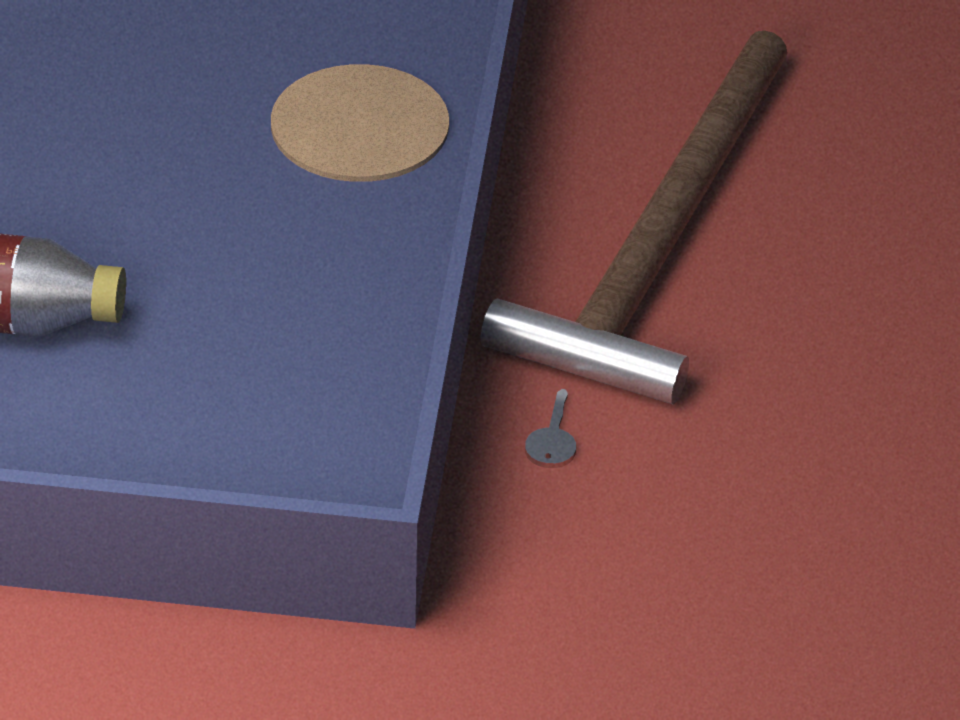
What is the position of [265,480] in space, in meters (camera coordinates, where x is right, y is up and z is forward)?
(-0.111, -0.062, 1.761)

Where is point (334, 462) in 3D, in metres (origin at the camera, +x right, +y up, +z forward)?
(-0.076, -0.053, 1.772)

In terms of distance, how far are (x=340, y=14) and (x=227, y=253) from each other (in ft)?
0.750

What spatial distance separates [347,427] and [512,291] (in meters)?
0.144

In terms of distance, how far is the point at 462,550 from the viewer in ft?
5.681

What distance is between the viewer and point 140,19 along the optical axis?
204.5cm

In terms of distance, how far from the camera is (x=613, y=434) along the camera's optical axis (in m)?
1.797

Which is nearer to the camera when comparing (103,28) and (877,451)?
(877,451)

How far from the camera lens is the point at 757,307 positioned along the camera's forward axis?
187.3cm

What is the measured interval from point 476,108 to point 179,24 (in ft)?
0.636

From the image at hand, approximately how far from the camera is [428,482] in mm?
1683

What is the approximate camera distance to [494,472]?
1773 mm

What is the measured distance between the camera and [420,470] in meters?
1.667

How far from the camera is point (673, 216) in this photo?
189.2 cm

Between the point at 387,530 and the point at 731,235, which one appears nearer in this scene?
the point at 387,530

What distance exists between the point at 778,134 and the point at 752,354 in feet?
0.629
